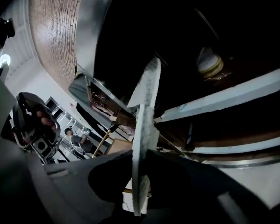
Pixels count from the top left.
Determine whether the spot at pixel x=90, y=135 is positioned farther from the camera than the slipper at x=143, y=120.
yes
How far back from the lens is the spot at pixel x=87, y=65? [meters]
about 0.153 meters
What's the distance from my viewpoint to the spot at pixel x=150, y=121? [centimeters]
about 9.8 centimeters
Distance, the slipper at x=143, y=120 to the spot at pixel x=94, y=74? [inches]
about 7.4 inches
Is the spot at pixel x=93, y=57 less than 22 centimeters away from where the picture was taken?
yes
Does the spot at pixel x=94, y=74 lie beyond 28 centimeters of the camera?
no
